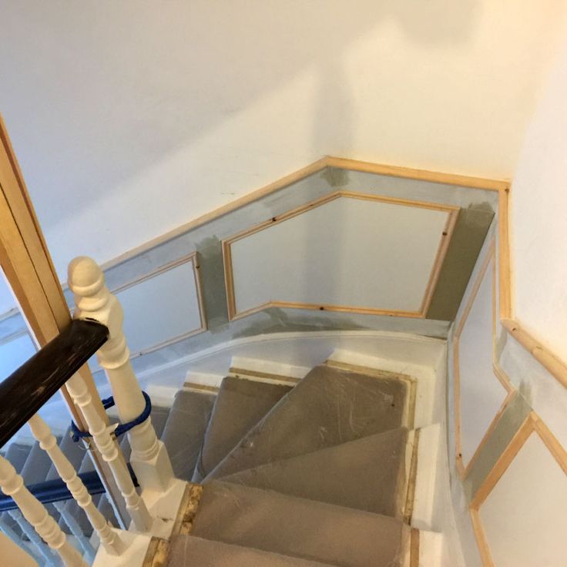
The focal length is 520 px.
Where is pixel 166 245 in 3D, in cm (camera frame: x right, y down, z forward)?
(-49, -16, 217)

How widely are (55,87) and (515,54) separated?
1.49 m

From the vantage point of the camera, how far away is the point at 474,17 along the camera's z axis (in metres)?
1.43

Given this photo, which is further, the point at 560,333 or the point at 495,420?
the point at 495,420

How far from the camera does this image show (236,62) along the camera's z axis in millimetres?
1664

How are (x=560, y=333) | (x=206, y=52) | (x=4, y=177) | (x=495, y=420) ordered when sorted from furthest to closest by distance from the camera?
(x=206, y=52) → (x=495, y=420) → (x=560, y=333) → (x=4, y=177)

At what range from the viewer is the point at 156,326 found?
2557mm

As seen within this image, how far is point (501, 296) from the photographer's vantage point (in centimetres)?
148

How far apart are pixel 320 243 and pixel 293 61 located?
0.72m

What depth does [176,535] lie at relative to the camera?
149 centimetres

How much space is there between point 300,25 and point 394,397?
161cm

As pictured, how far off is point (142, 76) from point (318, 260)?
95 centimetres

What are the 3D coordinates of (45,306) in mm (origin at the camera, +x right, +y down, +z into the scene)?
(-497, 49, 1081)

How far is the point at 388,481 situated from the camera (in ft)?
6.49

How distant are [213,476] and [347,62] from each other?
1679 mm

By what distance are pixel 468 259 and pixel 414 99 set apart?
2.23ft

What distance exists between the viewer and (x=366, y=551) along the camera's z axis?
161 centimetres

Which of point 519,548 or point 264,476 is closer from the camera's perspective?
point 519,548

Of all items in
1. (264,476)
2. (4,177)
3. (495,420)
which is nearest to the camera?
(4,177)

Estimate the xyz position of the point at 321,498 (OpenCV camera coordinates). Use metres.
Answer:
(0.14, 0.82, 1.96)

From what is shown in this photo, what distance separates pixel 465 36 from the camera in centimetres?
147

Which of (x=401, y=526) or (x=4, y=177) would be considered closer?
(x=4, y=177)

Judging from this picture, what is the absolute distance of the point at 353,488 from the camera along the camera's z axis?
1.98 metres
